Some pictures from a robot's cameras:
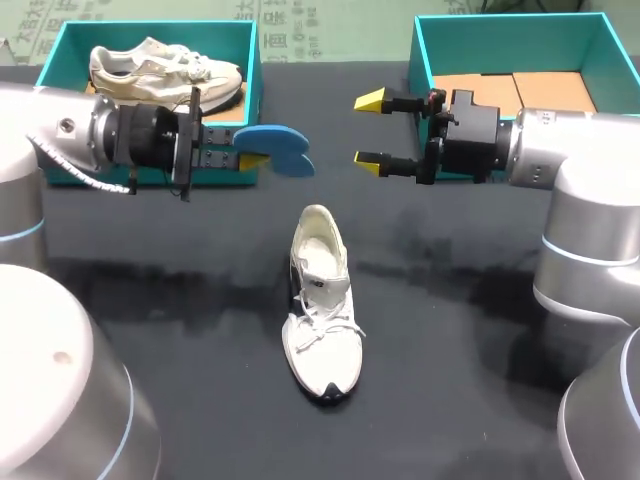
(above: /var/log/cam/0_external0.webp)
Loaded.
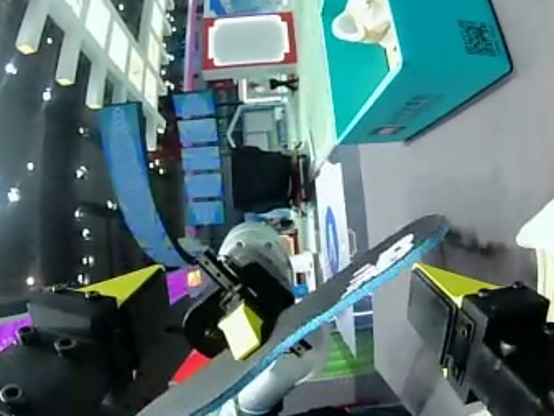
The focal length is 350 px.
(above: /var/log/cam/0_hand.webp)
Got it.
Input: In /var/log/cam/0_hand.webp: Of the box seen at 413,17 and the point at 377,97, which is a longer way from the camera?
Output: the point at 377,97
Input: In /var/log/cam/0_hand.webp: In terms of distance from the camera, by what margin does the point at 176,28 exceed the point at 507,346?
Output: about 7.85 m
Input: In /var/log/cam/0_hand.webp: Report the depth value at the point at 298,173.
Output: about 7.66 m
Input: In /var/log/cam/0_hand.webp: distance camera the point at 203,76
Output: about 7.72 m
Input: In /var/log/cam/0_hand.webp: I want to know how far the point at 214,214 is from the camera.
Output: about 8.02 m
